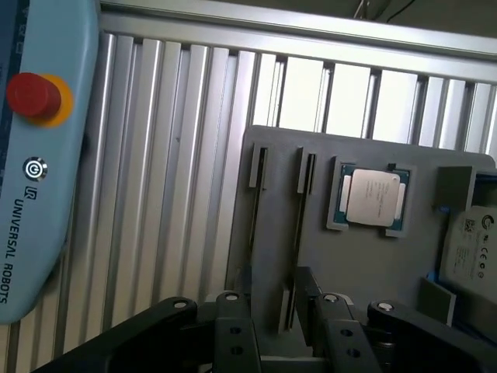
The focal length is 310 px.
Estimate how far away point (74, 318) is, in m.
0.264
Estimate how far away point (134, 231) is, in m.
0.262
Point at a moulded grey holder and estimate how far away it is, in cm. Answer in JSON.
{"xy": [280, 232], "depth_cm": 25.3}
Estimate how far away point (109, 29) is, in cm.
25.5
